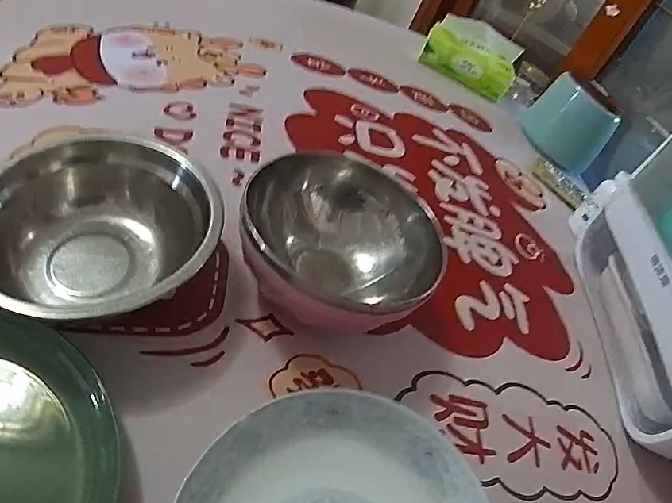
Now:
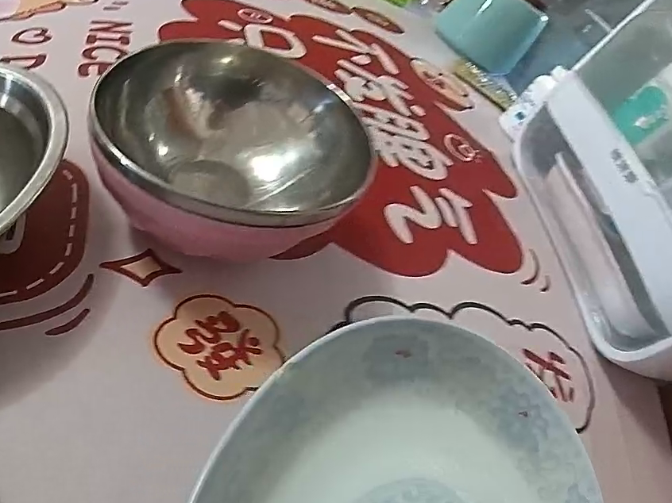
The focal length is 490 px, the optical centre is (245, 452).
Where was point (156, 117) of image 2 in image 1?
[288, 214]
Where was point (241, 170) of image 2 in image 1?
[346, 261]
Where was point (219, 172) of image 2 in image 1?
[330, 261]
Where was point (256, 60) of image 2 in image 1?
[364, 175]
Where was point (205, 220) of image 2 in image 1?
[319, 302]
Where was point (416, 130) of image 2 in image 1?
[491, 230]
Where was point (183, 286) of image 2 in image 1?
[295, 345]
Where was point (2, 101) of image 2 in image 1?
[174, 182]
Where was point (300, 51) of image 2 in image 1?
[401, 150]
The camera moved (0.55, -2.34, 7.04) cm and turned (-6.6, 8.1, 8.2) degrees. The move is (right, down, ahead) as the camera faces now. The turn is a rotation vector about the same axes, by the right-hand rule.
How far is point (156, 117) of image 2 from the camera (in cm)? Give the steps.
Same point in image 1: (288, 214)
Lens distortion: too large to triangulate
Estimated depth ~ 17.3 cm
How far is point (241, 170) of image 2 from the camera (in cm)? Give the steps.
Same point in image 1: (346, 261)
Lens distortion: too large to triangulate
Estimated depth ~ 19.8 cm
